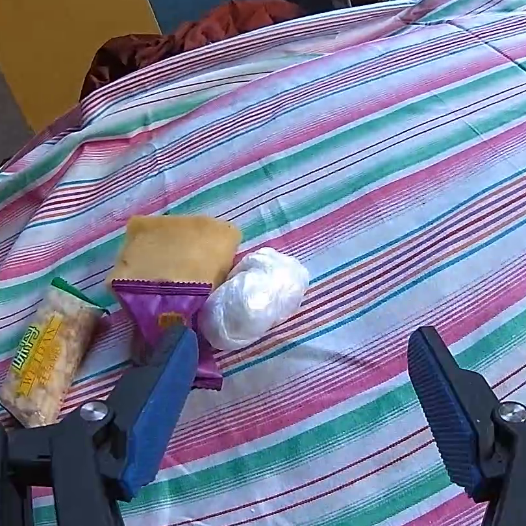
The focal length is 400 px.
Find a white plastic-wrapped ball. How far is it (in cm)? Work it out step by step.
Position in the image: (255, 295)
Endpoints: (228, 277), (276, 325)
Apparent size = √((276 - 228)² + (325 - 277)²) = 68 px
Physical size ≈ 3.3 cm
Depth = focal length × physical size / apparent size = 400 × 3.3 / 68 = 19.4 cm
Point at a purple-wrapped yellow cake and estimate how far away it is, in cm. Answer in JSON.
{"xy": [174, 265], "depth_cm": 21.4}
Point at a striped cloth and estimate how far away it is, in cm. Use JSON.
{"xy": [499, 160], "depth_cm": 24.8}
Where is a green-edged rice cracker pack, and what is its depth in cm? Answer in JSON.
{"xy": [50, 363], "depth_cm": 20.2}
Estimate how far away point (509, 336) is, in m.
0.179
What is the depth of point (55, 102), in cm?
74.9
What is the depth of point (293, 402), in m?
0.187
